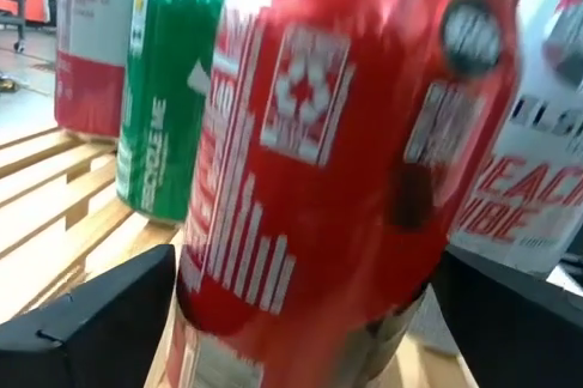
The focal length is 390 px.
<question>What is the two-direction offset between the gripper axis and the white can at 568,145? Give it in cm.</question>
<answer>To line the gripper up with the white can at 568,145 in its own frame, it should move 8 centimeters to the right and 3 centimeters up.</answer>
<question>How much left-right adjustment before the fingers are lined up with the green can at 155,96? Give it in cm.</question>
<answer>Lining my fingers up with the green can at 155,96 takes a sideways move of 6 centimeters to the left.</answer>
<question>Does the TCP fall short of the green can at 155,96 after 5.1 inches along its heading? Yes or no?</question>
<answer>No</answer>
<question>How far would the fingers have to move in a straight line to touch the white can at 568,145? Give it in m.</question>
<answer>The white can at 568,145 sits 0.08 meters from the gripper's fingertips.</answer>
